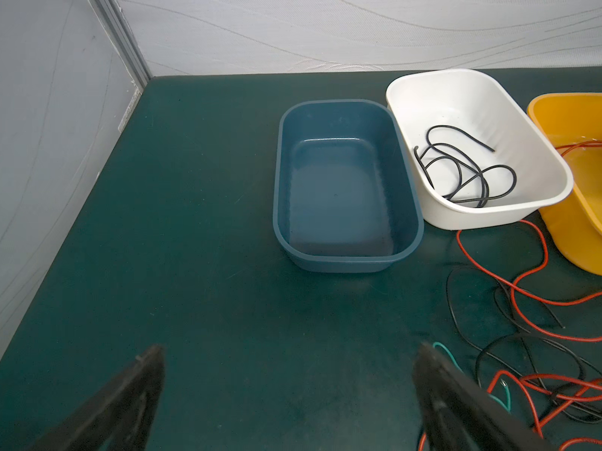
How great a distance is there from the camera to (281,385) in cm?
26.5

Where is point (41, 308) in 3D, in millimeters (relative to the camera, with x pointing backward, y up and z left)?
(-301, -98, 328)

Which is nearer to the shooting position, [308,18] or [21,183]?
[21,183]

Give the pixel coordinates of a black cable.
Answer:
(465, 172)

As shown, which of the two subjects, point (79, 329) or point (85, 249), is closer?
point (79, 329)

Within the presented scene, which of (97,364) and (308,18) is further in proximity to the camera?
(308,18)

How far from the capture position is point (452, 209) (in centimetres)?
29.0

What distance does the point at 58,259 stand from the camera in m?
0.332

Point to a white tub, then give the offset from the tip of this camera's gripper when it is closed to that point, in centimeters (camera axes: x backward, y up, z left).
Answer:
[478, 218], offset (-21.1, 5.6, -21.1)

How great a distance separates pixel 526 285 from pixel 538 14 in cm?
47.3

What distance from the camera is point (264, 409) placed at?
0.840 feet

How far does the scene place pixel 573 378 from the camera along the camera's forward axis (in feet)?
0.882

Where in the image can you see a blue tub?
(344, 102)

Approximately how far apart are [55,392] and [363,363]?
13.03 inches

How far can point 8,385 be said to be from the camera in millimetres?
263

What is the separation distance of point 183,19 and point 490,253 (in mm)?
632

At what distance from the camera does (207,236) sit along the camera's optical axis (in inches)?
13.68

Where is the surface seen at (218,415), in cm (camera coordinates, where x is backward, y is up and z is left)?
(-25.3, -17.7, 8.3)

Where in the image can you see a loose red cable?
(555, 303)

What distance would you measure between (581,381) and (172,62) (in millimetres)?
780

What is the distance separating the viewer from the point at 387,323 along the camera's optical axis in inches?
11.56
